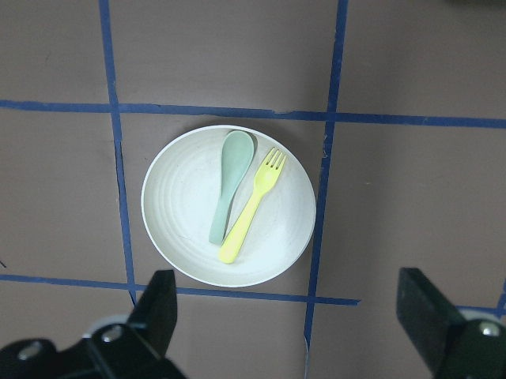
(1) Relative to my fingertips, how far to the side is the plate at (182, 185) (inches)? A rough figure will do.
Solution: Maybe 4 in left.
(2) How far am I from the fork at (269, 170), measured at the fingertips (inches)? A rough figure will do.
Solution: 10 in from the fingertips.
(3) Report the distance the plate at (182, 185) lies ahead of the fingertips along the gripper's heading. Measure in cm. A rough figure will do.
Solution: 27 cm along the approach axis.
